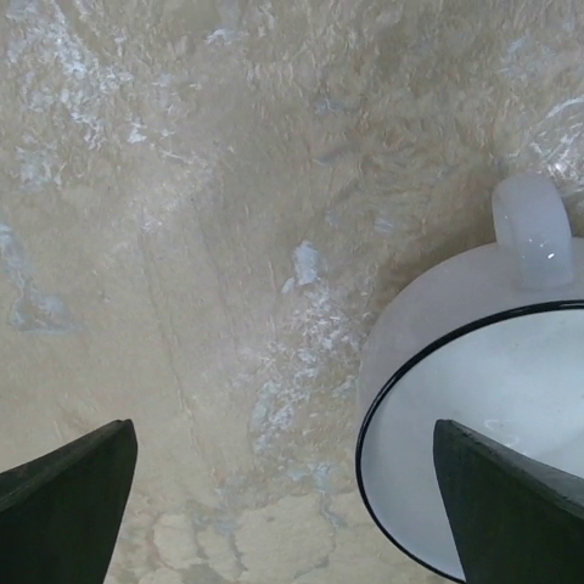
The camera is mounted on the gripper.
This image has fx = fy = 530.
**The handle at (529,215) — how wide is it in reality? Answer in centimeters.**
Around 1.8 centimeters.

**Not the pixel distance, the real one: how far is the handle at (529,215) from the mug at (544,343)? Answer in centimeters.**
Around 6.7 centimeters.

